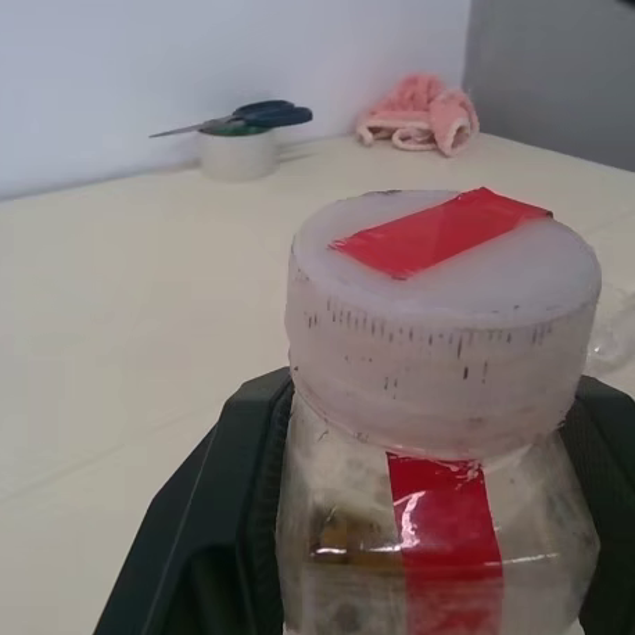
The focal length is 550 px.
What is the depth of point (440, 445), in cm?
6.3
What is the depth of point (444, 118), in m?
0.697
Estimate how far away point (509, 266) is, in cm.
6.5
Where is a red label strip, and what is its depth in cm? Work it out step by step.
Position in the image: (449, 551)
Edges: (403, 563), (500, 553)
Size in the image = √((500 − 403)² + (563 − 553)²) = 98 px
Physical size ≈ 1.1 cm
Distance from the camera = focal length × physical size / size in the image = 550 × 1.1 / 98 = 6.2 cm
